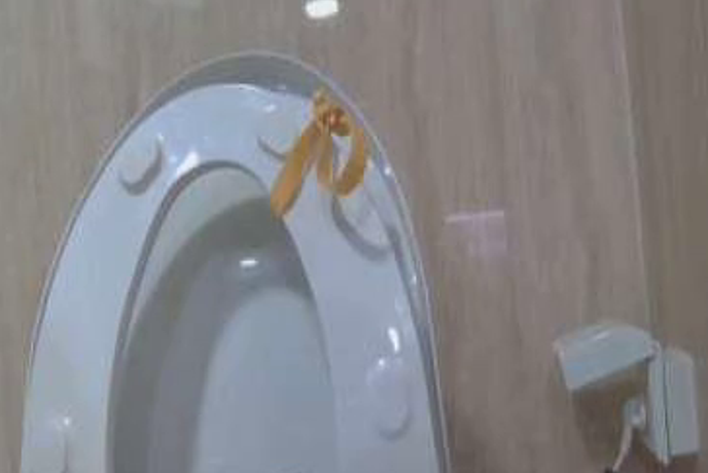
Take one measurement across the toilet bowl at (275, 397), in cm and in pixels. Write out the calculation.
True size ≈ 36.9 cm
Edges: (25, 423), (437, 381)
Size in pixels = √((437 − 25)² + (423 − 381)²) = 414 px
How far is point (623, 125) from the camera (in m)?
0.883
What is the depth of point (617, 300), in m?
0.868
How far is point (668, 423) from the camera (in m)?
0.766
